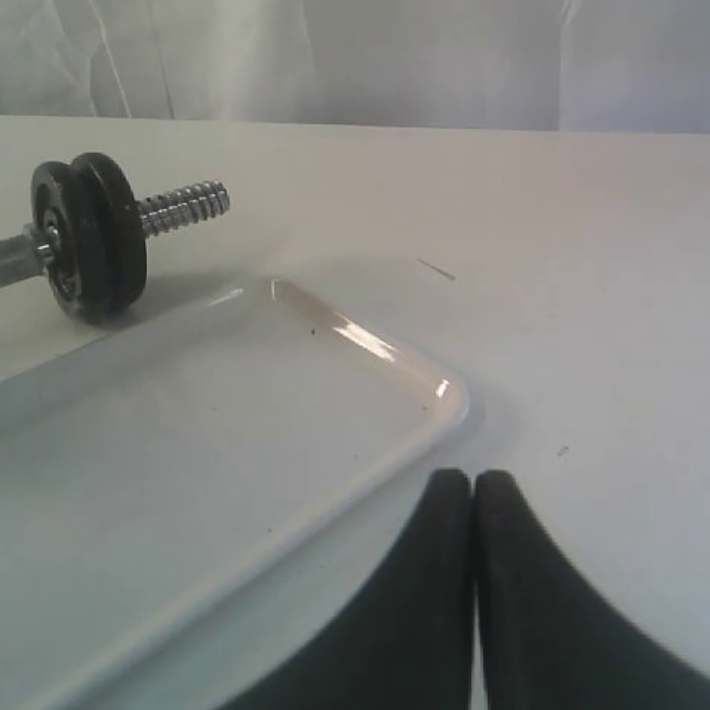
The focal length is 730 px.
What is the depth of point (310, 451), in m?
0.357
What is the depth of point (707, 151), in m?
0.686
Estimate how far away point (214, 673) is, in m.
0.265
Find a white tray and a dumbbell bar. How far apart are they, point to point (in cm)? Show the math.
White tray: pixel (175, 452), depth ≈ 35.6 cm
Dumbbell bar: pixel (89, 229), depth ≈ 41.1 cm
Offset across the image ≈ 13.4 cm
Depth offset = 41.1 - 35.6 = 5.5 cm
Distance = √(offset across the image² + depth offset²) = √(13.4² + 5.5²) = 14.5 cm
